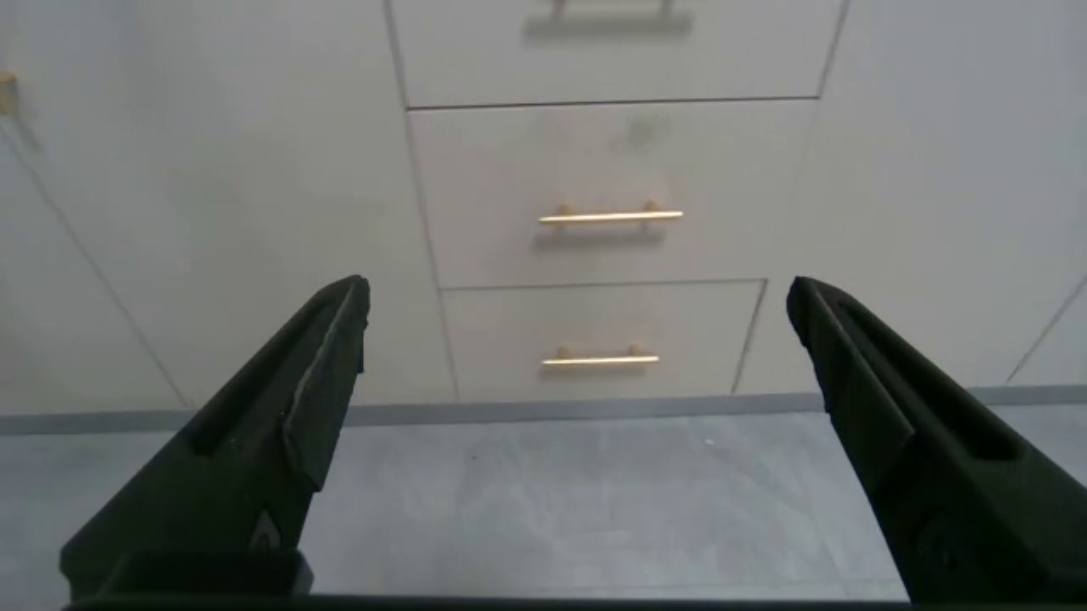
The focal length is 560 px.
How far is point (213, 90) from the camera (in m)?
0.520
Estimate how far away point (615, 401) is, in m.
0.887
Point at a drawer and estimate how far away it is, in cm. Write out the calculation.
Pixel: (685, 321)
Edge pixels: (452, 346), (744, 338)
Apparent size = sqrt((744 - 452)^2 + (346 - 338)^2) = 292 px
Physical size ≈ 38.6 cm
Depth = focal length * physical size / apparent size = 560 * 38.6 / 292 = 74.0 cm
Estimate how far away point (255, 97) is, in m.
0.526
